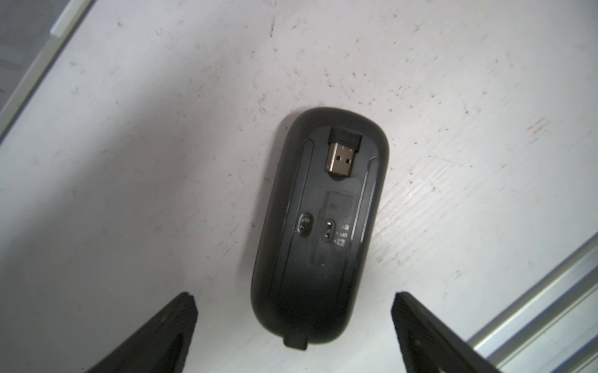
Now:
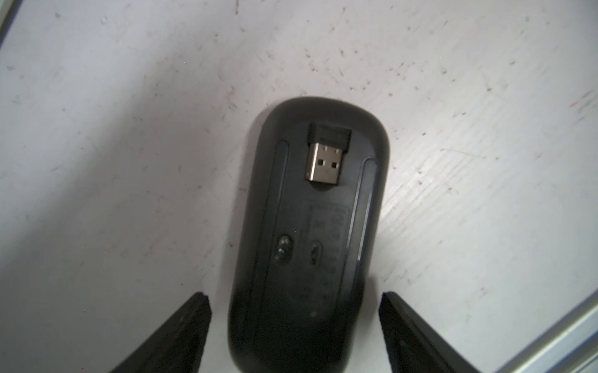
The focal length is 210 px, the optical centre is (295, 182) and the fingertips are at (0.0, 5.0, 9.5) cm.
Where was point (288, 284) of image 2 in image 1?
[307, 252]
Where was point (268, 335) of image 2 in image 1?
[288, 292]
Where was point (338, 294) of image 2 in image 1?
[345, 263]
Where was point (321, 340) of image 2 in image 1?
[330, 298]
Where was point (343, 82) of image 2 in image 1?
[354, 97]
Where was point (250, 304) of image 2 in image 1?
[276, 267]
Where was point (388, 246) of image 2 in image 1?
[383, 232]
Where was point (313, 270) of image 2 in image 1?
[327, 242]
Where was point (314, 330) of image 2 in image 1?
[325, 290]
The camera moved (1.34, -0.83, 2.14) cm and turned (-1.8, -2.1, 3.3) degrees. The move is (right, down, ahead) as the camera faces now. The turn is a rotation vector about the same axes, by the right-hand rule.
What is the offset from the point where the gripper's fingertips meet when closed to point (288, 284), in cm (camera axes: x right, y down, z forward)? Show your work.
Match in image 1: (307, 252)
Lens distortion: small
Corrected for the turn = (307, 252) rotated by (1.8, 2.1, -3.3) degrees = (318, 244)
Disparity in y = 244 - 284 = -40 px
Pixels from centre = 244 - 182 = 62 px
Depth = (focal length × move down - pixels from centre × move ahead) / disparity = (210 × (-0.83) - 62 × 2.14) / (-40) = (-174.3 - 132.68) / (-40) = -306.98 / (-40) = 7.7 cm
Right of the camera ≈ -0.2 cm
Down from the camera ≈ 3.5 cm
Offset = (right, down, depth) - fingertips = (-0.2, 3.5, 7.7) - (0.0, 5.0, 9.5) = (-0.2, -1.5, -1.8) cm
Would the fingertips close on that exact spot? no
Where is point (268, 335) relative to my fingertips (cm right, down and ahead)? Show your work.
Match in image 1: (288, 292)
Lens distortion: small
Corrected for the turn = (288, 292) rotated by (1.8, 2.1, -3.3) degrees = (302, 284)
Disparity in y = 284 - 335 = -51 px
Pixels from centre = 284 - 182 = 102 px
Depth = (focal length × move down - pixels from centre × move ahead) / disparity = (210 × (-0.83) - 102 × 2.14) / (-51) = (-174.3 - 218.28) / (-51) = -392.58 / (-51) = 7.7 cm
Right of the camera ≈ -1.0 cm
Down from the camera ≈ 5.3 cm
Offset = (right, down, depth) - fingertips = (-1.0, 5.3, 7.7) - (0.0, 5.0, 9.5) = (-1.0, 0.3, -1.8) cm
Would the fingertips close on that exact spot? yes
